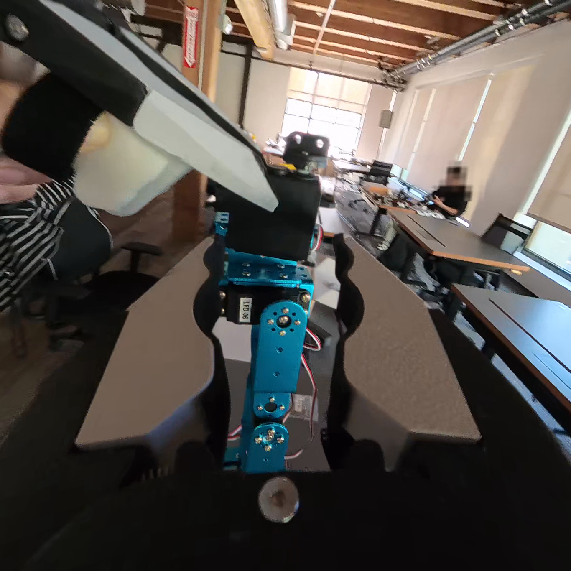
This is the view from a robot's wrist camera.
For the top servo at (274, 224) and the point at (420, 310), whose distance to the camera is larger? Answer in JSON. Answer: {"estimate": "top servo at (274, 224)"}
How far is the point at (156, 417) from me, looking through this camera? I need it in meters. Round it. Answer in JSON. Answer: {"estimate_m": 0.07}
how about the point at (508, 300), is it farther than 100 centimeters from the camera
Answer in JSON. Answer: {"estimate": true}
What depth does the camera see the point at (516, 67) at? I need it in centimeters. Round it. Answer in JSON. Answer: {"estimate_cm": 479}
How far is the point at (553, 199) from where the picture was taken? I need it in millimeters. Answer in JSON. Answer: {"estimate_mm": 3998}
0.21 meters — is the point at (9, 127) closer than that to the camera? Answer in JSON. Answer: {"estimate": true}
